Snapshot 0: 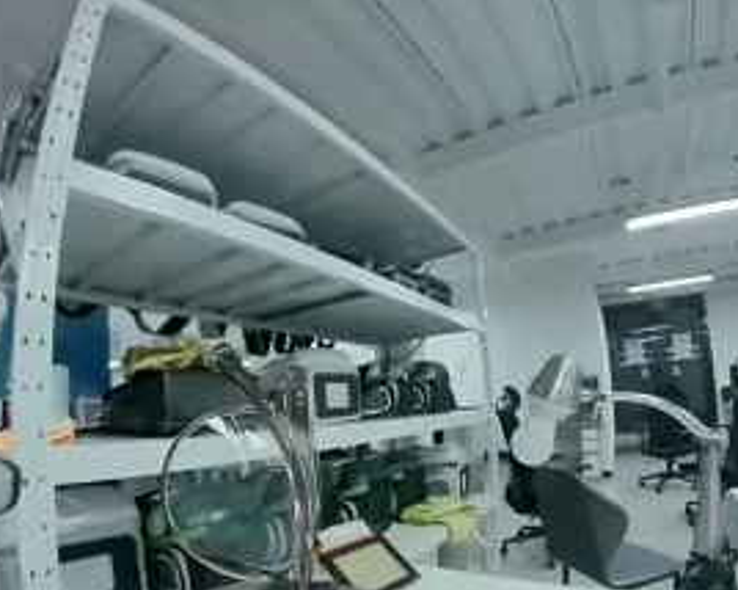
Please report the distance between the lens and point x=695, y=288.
4.29 metres
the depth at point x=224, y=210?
1.09 metres
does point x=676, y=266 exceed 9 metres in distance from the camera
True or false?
false
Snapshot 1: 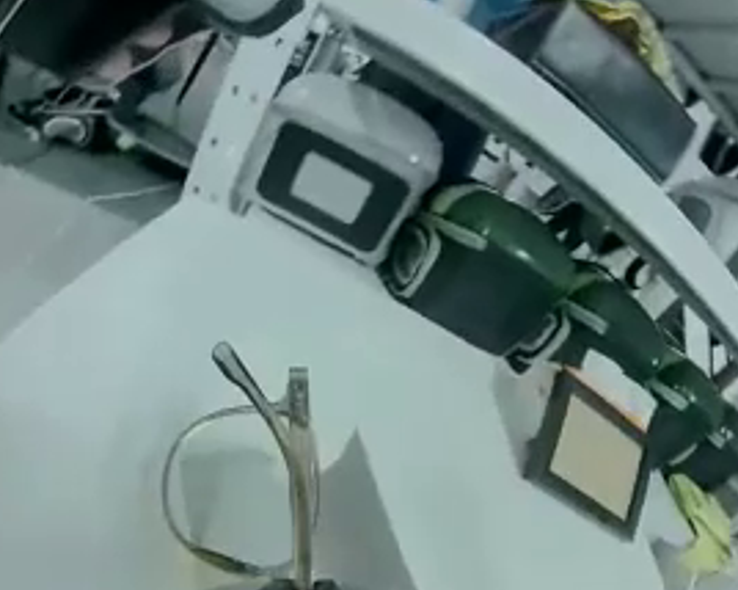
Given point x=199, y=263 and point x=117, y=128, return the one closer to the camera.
point x=199, y=263
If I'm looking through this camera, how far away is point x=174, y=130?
1.61 metres
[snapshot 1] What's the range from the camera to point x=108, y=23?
0.12 metres
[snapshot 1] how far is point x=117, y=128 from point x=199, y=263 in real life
1.34 metres
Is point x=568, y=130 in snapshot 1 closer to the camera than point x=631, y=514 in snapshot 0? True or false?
true
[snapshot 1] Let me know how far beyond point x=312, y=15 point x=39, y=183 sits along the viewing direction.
0.74 metres
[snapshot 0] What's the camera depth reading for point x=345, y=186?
1.49 metres
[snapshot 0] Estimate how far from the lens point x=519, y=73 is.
2.37 metres
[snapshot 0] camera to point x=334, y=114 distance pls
2.48 metres
